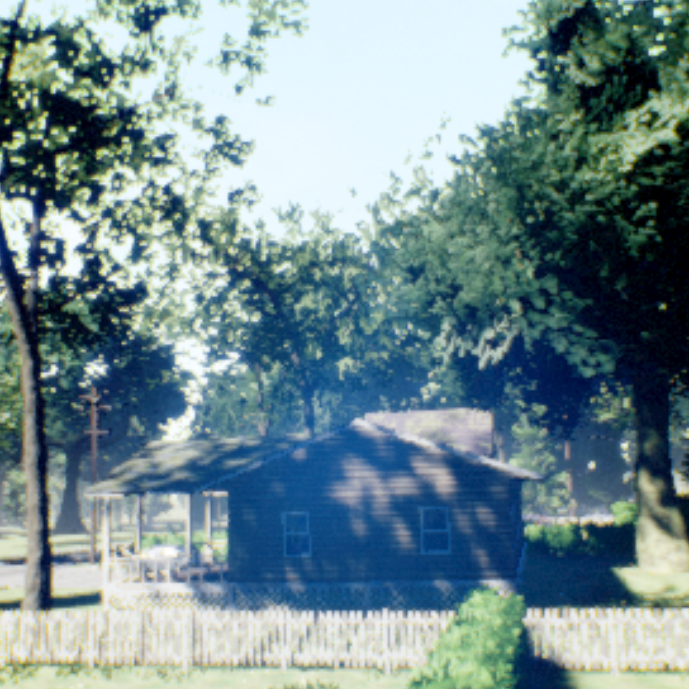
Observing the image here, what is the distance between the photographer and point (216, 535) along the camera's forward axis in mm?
55514

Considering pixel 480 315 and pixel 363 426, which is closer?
pixel 363 426

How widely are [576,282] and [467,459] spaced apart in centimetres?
819

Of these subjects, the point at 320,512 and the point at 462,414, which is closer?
the point at 320,512

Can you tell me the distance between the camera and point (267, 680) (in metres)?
18.2

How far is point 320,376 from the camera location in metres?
53.0

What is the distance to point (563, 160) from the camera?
996 inches

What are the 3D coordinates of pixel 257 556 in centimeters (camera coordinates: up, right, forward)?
(-774, -316, 2928)

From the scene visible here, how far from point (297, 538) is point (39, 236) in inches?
728

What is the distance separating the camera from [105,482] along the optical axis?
31.6 metres

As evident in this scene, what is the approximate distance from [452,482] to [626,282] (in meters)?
11.2

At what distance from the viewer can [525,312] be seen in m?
33.1

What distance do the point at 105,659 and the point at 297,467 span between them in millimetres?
10869

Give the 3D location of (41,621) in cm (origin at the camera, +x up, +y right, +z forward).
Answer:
(-715, -774, 2066)

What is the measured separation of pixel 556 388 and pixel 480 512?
9924 millimetres

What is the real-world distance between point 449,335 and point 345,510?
1076 cm

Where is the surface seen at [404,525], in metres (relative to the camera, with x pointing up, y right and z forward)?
(-6.41, 2.09, 28.25)

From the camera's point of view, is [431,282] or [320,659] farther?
[431,282]

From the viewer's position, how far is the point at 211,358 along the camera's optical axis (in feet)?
193

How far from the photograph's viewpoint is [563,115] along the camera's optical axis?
33.5m

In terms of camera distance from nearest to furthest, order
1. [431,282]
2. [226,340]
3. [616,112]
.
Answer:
[616,112] < [431,282] < [226,340]

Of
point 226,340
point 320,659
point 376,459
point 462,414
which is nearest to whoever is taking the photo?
point 320,659

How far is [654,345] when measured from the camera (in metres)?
29.7
